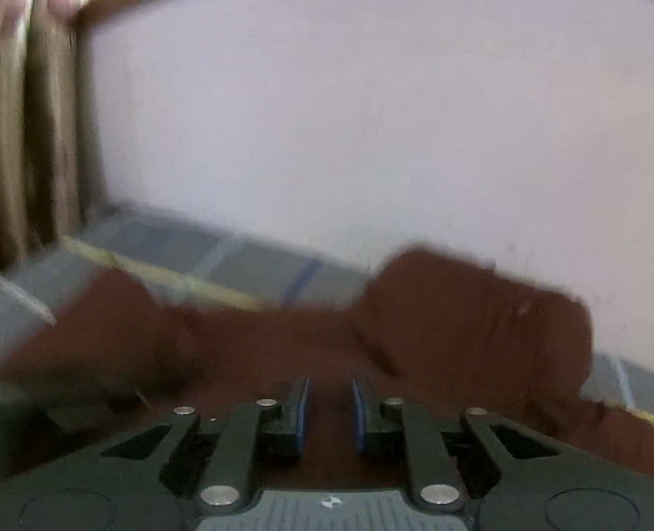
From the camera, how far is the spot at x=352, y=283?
around 14.1 inches
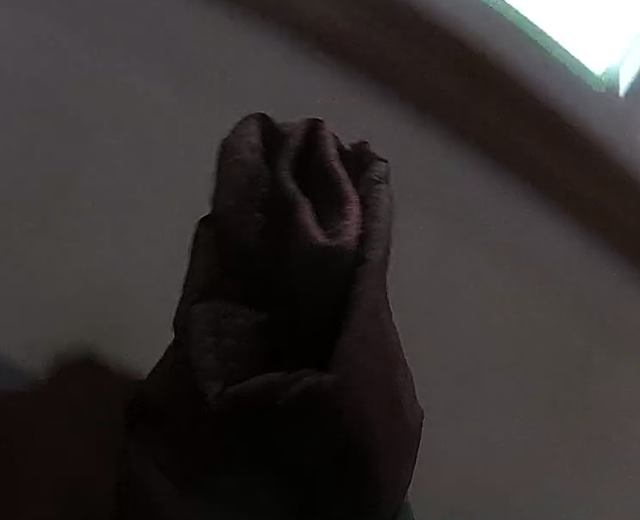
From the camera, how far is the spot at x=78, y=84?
around 15.7 inches
